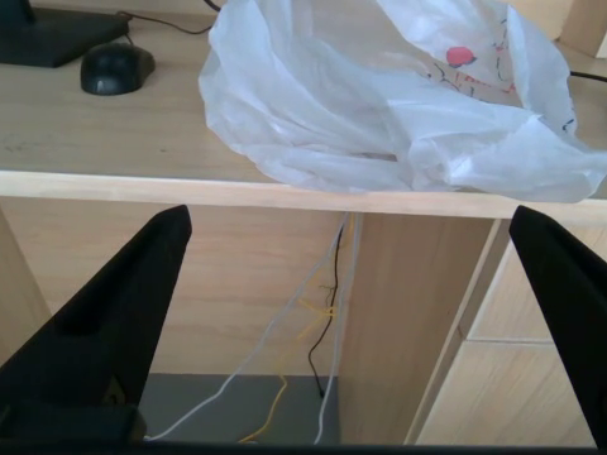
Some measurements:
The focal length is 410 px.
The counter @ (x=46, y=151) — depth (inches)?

11.2 inches

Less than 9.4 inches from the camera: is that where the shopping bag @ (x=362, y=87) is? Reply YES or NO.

YES

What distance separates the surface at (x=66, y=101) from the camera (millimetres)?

353 millimetres

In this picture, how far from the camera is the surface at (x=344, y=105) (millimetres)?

228 millimetres

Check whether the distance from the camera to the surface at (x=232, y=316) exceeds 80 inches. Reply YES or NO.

NO

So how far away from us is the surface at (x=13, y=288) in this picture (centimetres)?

87.9 centimetres

